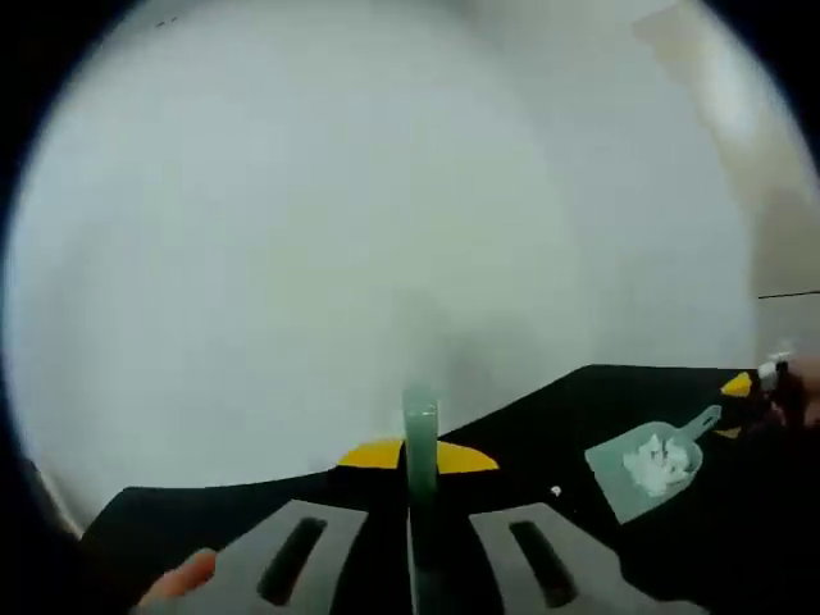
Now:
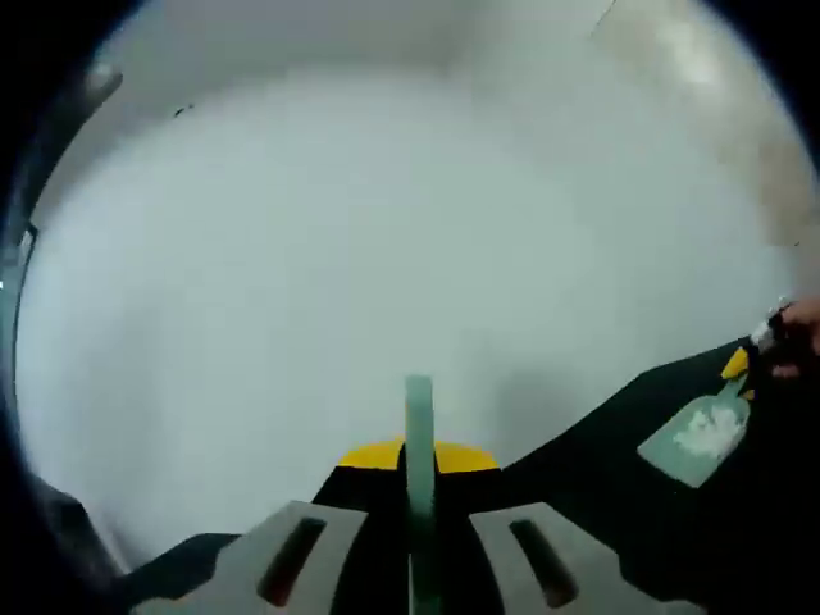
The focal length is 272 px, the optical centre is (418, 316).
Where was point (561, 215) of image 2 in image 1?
[536, 184]
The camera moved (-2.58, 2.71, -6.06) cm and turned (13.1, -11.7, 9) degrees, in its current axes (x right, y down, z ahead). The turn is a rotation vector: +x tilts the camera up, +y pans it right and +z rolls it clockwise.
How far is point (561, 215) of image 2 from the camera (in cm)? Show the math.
Same point in image 1: (536, 184)
Lens distortion: too large to triangulate
Estimated depth ≈ 70.5 cm
